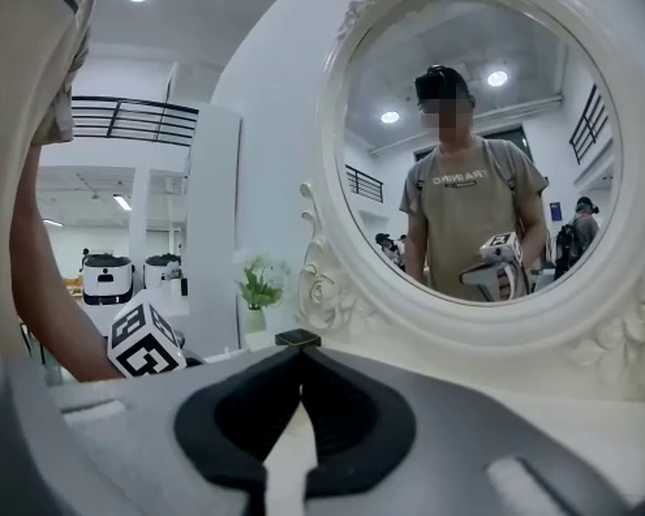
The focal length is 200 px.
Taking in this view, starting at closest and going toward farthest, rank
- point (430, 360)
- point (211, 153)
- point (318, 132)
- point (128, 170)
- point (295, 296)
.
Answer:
point (430, 360)
point (318, 132)
point (295, 296)
point (211, 153)
point (128, 170)

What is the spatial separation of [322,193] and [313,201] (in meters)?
0.031

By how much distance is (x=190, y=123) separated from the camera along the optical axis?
8.385 feet

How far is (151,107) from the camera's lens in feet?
6.797

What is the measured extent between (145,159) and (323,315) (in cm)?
343.3

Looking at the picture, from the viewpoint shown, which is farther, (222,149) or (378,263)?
(222,149)

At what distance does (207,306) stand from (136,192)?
2589mm

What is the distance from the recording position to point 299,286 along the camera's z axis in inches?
17.38

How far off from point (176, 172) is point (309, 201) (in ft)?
10.278

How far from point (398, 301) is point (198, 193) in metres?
1.005

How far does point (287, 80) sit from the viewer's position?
0.566 metres

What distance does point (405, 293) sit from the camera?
0.845 ft

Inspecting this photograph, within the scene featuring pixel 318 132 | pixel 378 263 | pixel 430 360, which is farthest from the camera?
pixel 318 132

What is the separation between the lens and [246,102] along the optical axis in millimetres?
935

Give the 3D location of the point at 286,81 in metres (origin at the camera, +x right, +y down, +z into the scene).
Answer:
(-0.121, -0.663, 0.574)

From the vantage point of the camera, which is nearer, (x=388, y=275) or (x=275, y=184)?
(x=388, y=275)

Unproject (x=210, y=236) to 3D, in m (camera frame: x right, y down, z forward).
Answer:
(-0.563, -0.107, 0.891)

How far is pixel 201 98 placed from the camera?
2832 millimetres

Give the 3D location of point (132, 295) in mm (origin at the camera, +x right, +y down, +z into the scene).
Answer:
(-2086, 438, 1591)

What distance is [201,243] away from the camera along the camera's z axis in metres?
0.861

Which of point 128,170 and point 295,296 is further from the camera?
point 128,170

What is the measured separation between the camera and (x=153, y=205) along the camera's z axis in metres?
3.083

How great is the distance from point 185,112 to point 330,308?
4.166 metres
